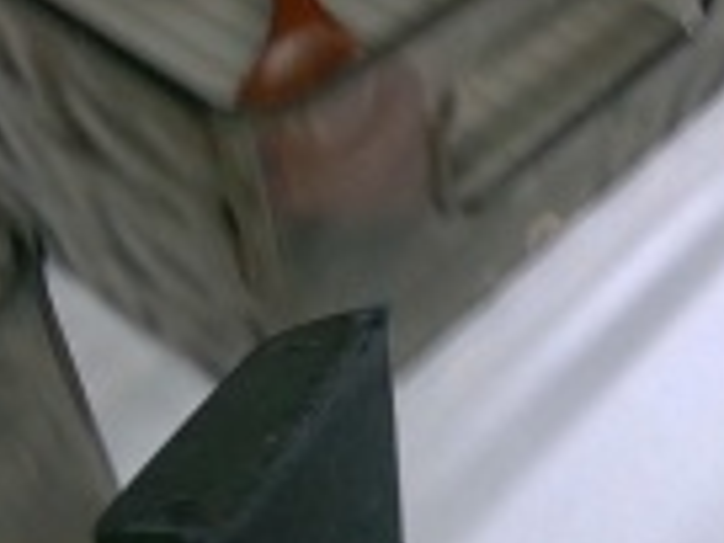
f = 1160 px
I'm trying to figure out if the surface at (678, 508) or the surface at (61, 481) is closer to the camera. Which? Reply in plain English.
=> Closer: the surface at (61, 481)
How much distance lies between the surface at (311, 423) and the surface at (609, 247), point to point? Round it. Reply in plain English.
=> Just about 16cm.
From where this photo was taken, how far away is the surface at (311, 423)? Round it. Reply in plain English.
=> Around 8cm.
